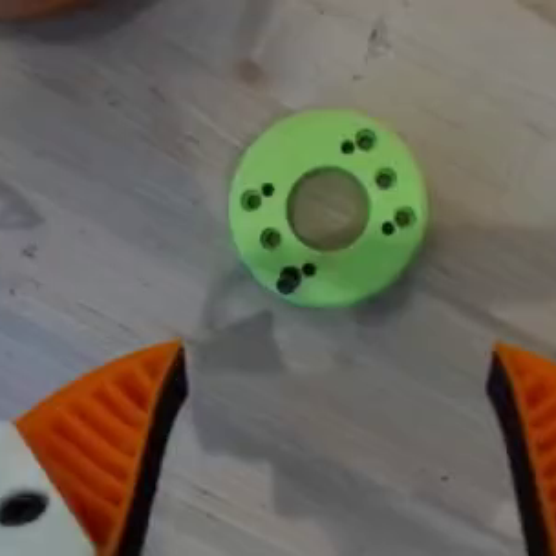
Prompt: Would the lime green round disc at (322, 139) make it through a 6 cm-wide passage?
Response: no

